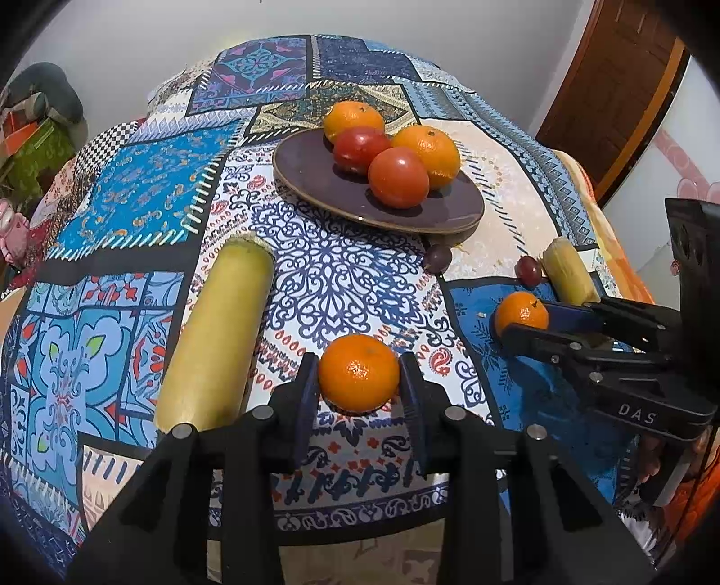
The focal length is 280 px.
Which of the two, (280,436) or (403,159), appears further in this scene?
(403,159)

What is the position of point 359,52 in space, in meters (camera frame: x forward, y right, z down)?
(0.425, -0.004, -0.501)

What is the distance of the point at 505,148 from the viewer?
296 mm

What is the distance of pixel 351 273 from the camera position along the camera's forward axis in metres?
0.168

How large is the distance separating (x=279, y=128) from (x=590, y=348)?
35.5cm

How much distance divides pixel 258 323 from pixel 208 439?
0.073 meters

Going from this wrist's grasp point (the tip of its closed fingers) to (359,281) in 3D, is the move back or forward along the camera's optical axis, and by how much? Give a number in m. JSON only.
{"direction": "forward", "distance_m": 0.036}

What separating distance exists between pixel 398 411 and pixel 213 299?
0.335 feet

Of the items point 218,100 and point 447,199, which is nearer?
point 447,199

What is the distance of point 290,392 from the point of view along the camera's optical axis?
91 mm

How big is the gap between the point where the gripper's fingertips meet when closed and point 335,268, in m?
0.063

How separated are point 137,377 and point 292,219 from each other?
146 mm

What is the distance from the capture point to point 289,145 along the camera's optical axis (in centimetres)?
22.8

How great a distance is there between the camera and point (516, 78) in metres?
1.256

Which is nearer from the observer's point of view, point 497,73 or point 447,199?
point 447,199

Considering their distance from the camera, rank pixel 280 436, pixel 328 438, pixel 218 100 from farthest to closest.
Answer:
pixel 218 100
pixel 328 438
pixel 280 436

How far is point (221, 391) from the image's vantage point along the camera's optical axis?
0.098 metres

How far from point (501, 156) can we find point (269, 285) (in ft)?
1.020

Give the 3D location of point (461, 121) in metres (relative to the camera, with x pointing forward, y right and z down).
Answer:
(0.359, 0.160, -0.267)

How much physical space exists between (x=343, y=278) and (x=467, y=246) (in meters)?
0.107

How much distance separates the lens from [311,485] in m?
0.093

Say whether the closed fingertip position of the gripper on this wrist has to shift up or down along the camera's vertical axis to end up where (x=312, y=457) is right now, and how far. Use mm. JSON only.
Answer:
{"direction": "down", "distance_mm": 37}

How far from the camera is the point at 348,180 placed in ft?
0.749

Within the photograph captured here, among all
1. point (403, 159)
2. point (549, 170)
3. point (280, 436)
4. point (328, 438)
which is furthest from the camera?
point (549, 170)

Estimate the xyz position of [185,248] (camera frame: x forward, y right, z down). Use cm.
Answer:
(16.6, -12.5, -2.9)

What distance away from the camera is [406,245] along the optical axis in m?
0.197

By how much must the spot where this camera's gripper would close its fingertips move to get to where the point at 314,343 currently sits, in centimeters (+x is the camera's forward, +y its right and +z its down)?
(0.8, -2.4, -0.8)
